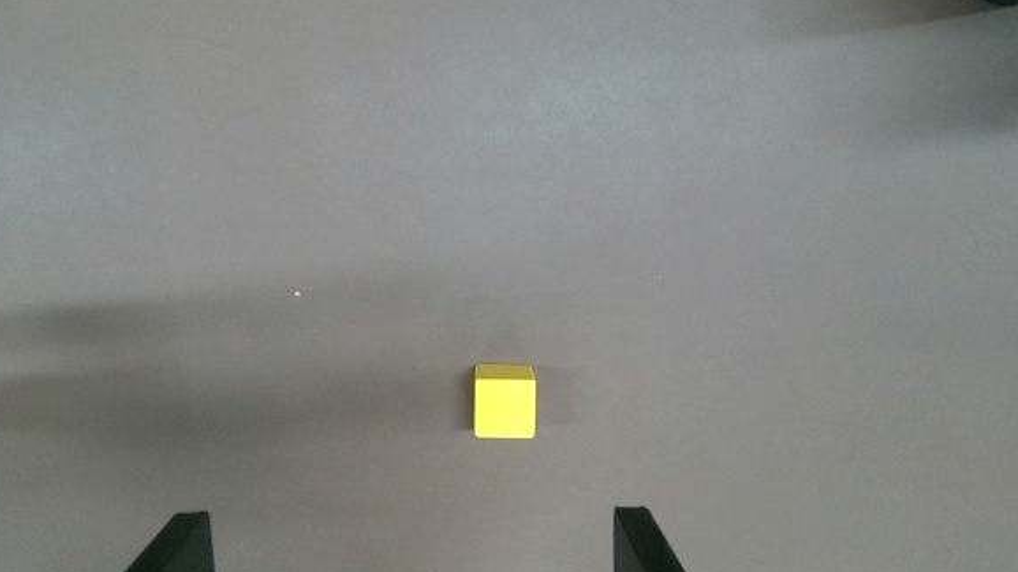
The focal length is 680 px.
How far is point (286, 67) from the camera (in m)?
0.572
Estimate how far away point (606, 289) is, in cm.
59.0
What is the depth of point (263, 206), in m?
0.587
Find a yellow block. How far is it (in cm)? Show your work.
Position in the image: (502, 386)
Edges: (504, 365), (504, 437)
Apparent size = 437 − 365 = 72 px
Real size ≈ 5.9 cm
Depth = focal length × real size ÷ apparent size = 680 × 5.9 ÷ 72 = 55.7 cm
